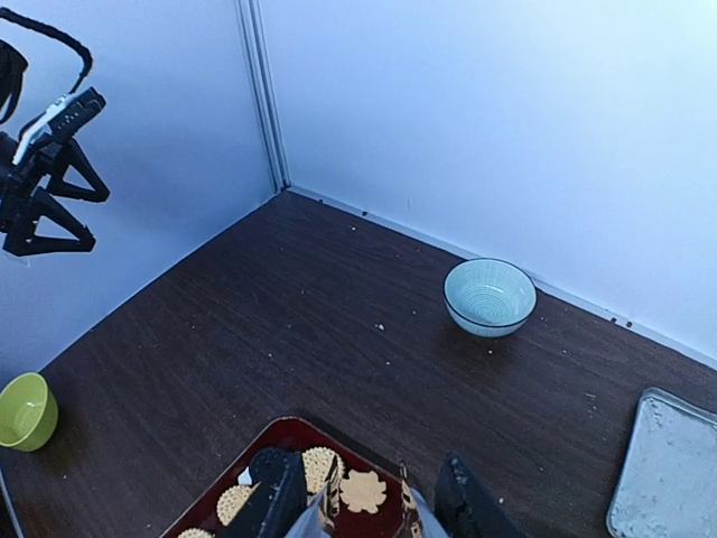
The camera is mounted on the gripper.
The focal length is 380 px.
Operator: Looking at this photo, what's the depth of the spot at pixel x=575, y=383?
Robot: 38.1 centimeters
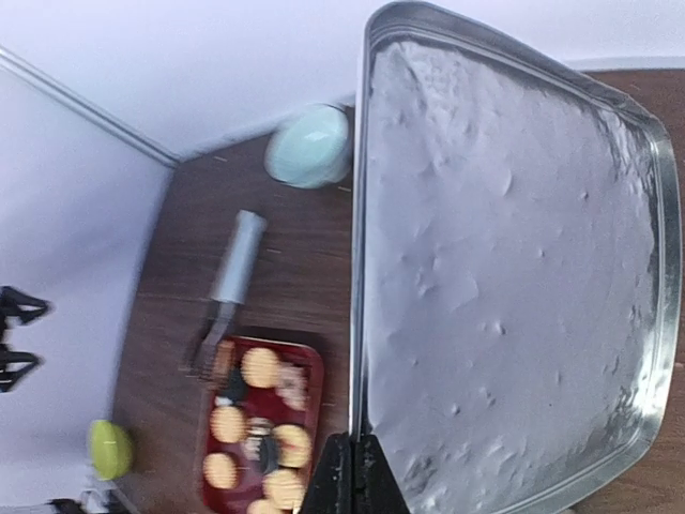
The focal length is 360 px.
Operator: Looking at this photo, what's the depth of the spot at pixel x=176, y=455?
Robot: 44.0 centimeters
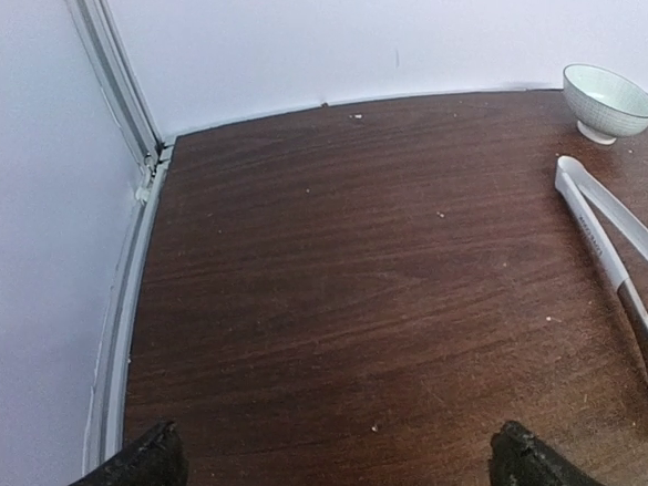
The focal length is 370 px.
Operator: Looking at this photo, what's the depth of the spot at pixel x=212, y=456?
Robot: 17.6 centimeters
